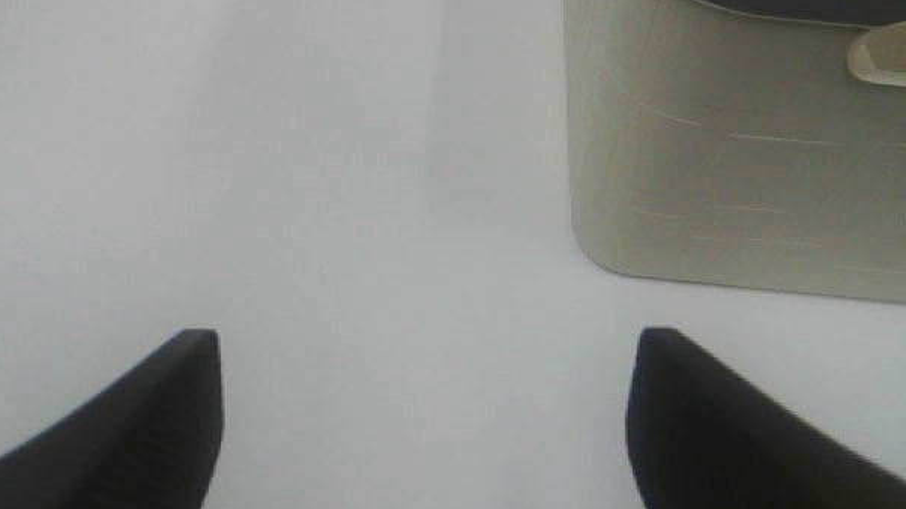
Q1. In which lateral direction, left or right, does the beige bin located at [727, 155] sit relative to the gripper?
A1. right

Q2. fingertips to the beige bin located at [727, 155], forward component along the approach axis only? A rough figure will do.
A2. 20 centimetres

